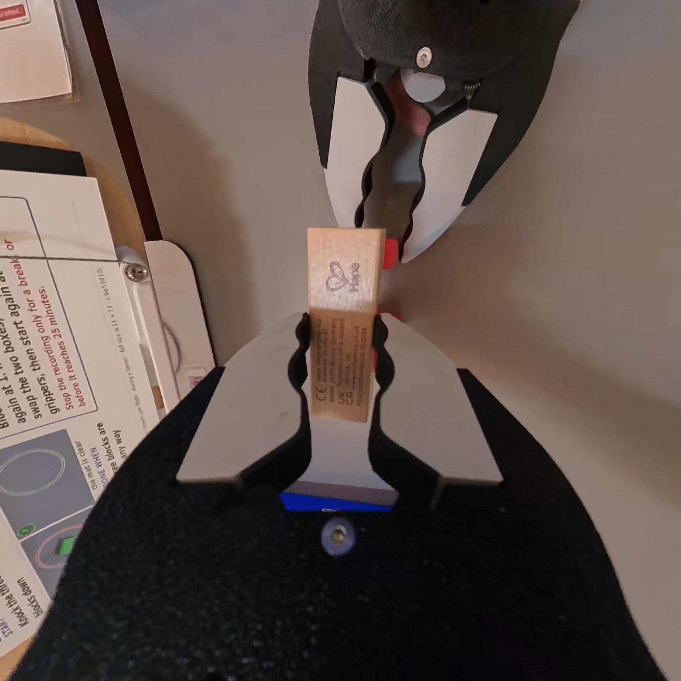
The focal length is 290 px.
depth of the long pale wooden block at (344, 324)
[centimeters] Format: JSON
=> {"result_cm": 12.7}
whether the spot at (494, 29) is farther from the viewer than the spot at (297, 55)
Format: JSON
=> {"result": false}
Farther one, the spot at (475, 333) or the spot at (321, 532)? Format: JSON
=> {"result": "spot at (475, 333)"}
